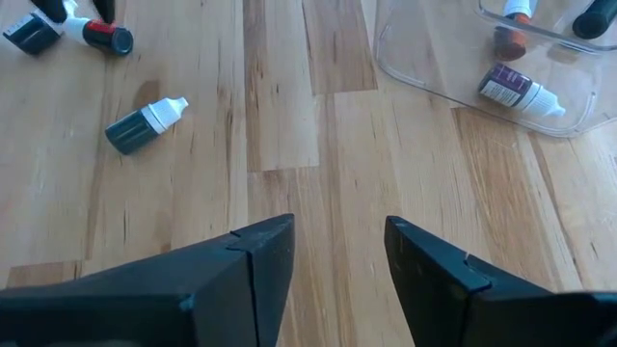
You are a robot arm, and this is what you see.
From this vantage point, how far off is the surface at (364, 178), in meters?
Approx. 0.186 meters

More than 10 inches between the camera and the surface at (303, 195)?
Nope

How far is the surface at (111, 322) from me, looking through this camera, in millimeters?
Approx. 36 millimeters

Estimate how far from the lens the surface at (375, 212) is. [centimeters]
Approx. 17.9 centimeters

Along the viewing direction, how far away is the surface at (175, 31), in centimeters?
Approx. 22.4 centimeters

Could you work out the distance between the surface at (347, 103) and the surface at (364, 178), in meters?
Approx. 0.052 meters

